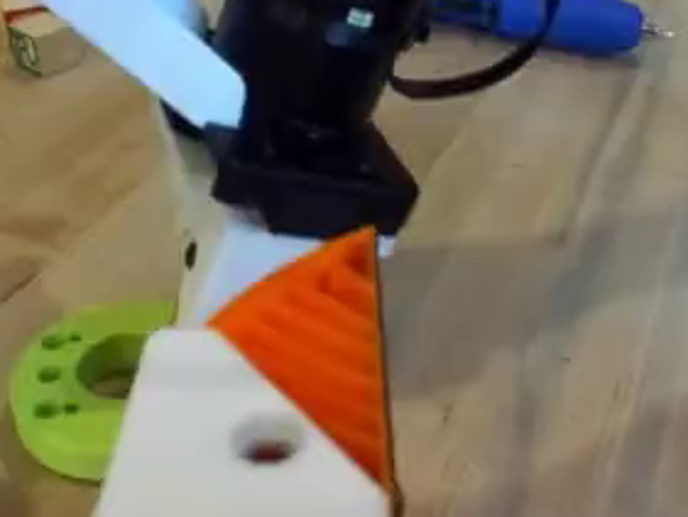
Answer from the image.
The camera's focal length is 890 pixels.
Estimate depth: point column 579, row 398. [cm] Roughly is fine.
39
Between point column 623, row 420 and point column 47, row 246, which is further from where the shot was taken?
point column 47, row 246
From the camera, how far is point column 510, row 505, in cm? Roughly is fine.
34
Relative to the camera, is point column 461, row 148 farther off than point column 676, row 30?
no
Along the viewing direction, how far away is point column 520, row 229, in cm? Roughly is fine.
48
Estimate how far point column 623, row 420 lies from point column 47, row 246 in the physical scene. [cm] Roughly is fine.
29
